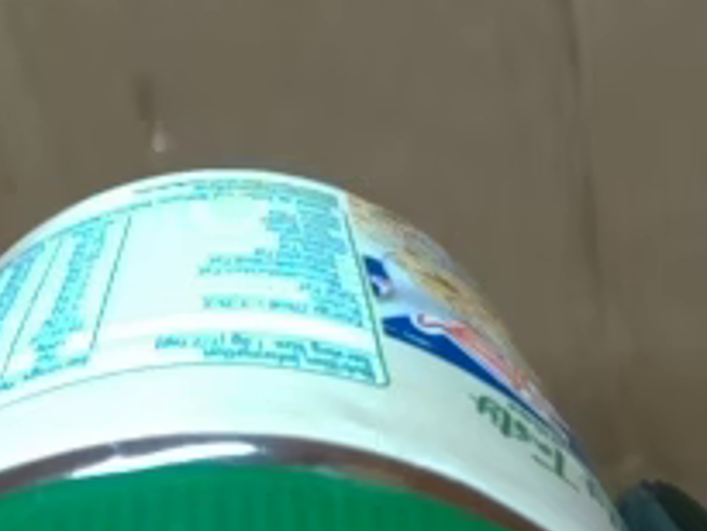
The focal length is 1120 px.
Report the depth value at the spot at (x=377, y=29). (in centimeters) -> The spot at (x=377, y=29) sits about 23.1 centimeters away.
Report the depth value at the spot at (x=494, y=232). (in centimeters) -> The spot at (x=494, y=232) sits about 25.2 centimeters away.
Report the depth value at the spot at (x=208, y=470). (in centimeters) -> The spot at (x=208, y=470) sits about 6.9 centimeters away.
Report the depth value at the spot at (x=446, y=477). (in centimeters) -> The spot at (x=446, y=477) sits about 7.4 centimeters away.
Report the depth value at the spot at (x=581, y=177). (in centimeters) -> The spot at (x=581, y=177) sits about 23.9 centimeters away.
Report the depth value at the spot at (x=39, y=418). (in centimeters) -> The spot at (x=39, y=418) sits about 7.5 centimeters away.
